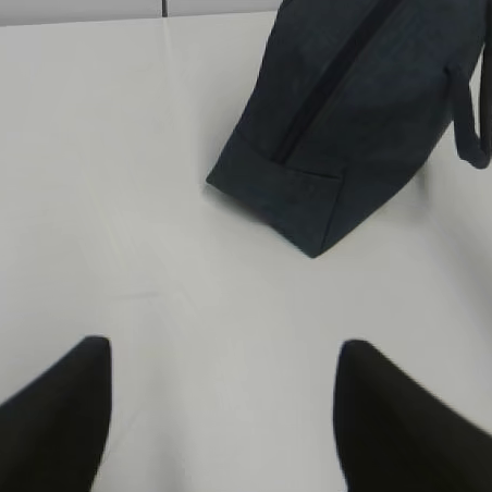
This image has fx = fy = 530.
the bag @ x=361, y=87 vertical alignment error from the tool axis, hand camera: Up by 0.048 m.
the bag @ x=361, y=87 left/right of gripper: Right.
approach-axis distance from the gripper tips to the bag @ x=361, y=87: 0.188 m.
